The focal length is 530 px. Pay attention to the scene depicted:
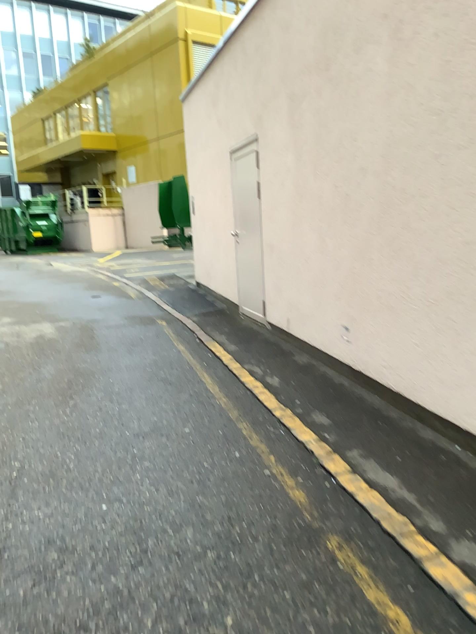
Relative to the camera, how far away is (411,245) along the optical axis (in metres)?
3.16

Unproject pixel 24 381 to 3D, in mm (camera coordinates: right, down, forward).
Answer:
(-1779, 599, 4422)

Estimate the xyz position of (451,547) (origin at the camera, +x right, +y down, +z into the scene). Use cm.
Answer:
(88, 97, 216)

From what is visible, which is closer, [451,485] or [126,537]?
[126,537]

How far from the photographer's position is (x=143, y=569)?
2100 mm

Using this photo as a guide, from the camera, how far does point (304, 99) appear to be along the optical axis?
4.36 m

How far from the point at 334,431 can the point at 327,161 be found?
2.08m

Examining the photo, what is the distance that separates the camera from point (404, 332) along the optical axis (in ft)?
10.9

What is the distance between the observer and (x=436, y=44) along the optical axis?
9.07 ft

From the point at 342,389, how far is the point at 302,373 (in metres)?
0.51

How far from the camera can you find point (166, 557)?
218 centimetres

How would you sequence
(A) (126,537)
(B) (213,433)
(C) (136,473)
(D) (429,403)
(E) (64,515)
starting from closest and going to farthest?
(A) (126,537)
(E) (64,515)
(C) (136,473)
(D) (429,403)
(B) (213,433)

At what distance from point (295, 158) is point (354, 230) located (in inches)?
47.9

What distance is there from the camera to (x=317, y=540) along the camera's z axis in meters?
2.27

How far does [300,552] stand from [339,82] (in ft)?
10.3

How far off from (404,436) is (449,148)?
5.43 feet

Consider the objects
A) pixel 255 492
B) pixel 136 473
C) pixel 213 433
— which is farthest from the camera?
pixel 213 433

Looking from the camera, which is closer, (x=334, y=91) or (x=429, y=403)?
(x=429, y=403)

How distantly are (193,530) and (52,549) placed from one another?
602mm

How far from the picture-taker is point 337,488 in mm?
2699

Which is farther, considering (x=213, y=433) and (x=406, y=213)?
(x=213, y=433)

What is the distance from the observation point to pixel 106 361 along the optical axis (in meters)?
4.88

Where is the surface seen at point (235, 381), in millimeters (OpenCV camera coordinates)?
(-12, 600, 4430)
